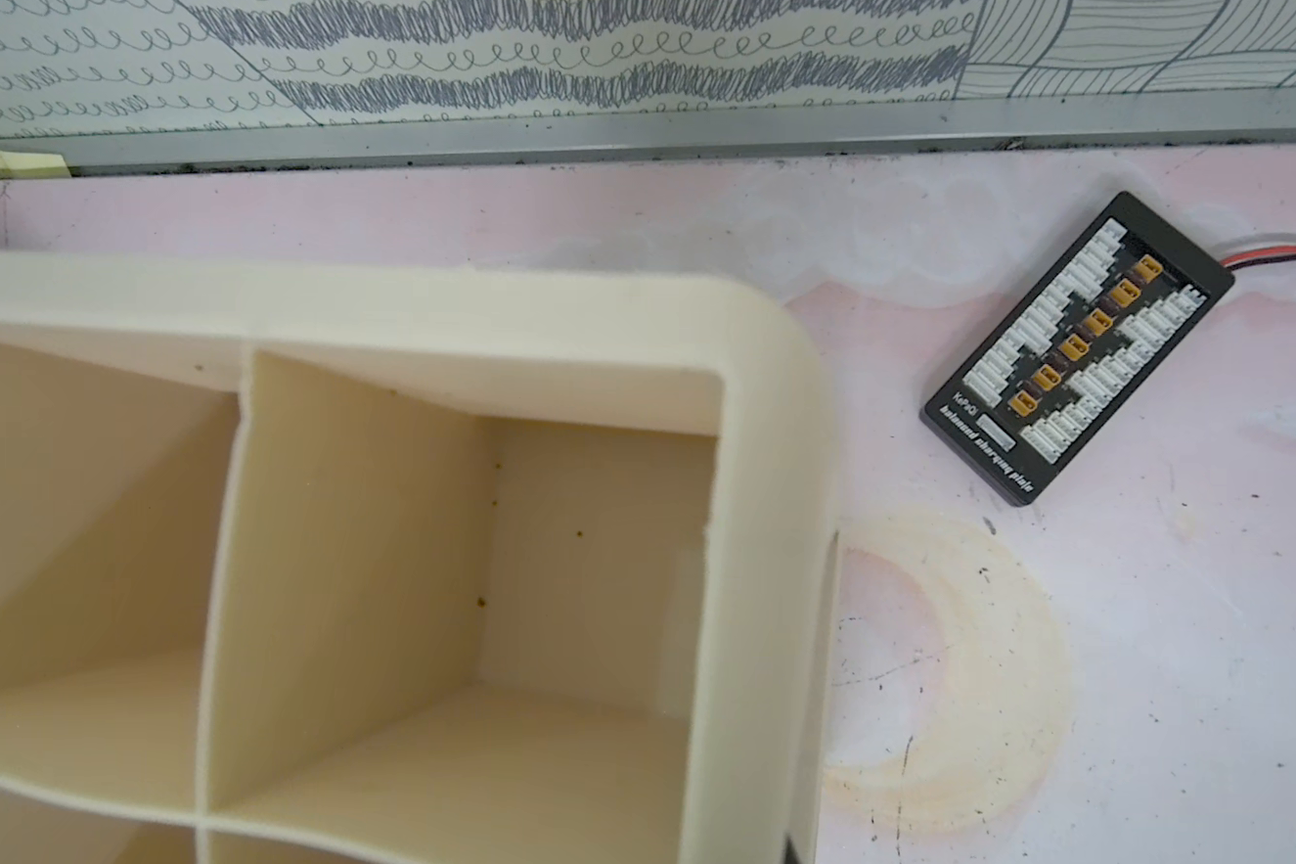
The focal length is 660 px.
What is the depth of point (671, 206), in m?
0.382
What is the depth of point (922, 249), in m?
0.357
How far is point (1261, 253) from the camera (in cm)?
32.2
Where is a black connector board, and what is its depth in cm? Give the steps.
Position in the image: (1019, 408)
Edges: (969, 462), (1180, 234)
Size in the image = √((1180 - 969)² + (462 - 234)²) = 311 px
Real size ≈ 14.4 cm
Depth = focal length × real size / size in the image = 660 × 14.4 / 311 = 30.6 cm
